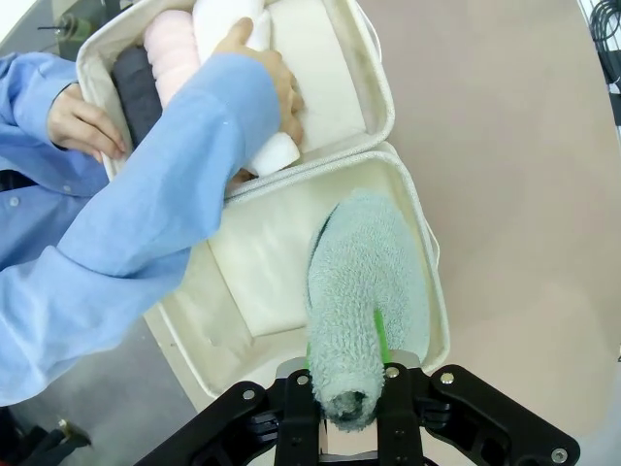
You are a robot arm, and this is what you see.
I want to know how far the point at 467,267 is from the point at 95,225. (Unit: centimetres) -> 42 centimeters
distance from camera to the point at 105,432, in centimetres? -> 216 centimeters
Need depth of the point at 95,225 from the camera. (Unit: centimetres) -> 23 centimeters
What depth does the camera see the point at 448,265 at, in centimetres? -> 43 centimeters
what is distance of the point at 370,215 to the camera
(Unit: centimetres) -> 19 centimeters
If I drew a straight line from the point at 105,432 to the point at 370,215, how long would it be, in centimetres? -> 301 centimeters
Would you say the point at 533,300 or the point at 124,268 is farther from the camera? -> The point at 533,300
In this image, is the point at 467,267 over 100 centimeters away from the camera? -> No
